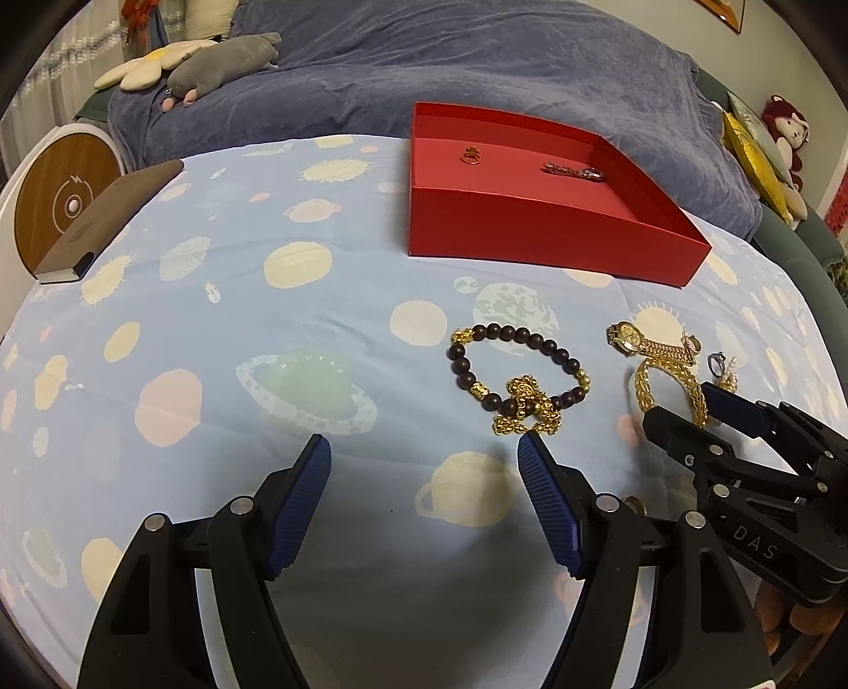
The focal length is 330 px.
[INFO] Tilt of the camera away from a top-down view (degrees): 36 deg
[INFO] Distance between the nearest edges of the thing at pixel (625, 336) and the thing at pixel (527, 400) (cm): 3.5 cm
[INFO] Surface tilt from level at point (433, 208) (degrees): 89 deg
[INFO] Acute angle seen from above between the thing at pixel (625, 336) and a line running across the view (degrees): 0 deg
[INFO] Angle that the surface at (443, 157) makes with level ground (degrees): 1 deg
